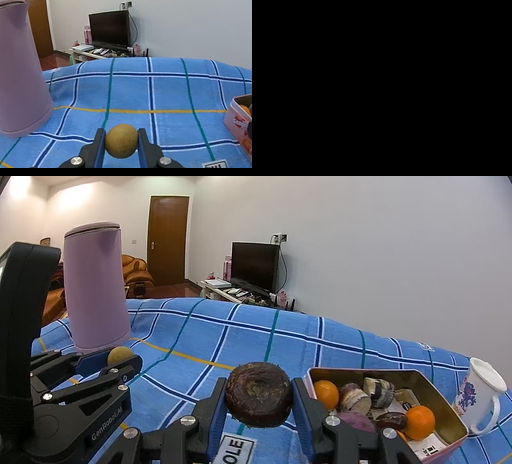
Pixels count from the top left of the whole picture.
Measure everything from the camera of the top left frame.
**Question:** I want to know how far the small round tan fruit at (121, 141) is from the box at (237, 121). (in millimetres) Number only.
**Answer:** 202

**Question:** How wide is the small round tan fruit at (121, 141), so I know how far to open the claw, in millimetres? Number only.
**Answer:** 24

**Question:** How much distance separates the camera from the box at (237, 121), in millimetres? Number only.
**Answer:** 180

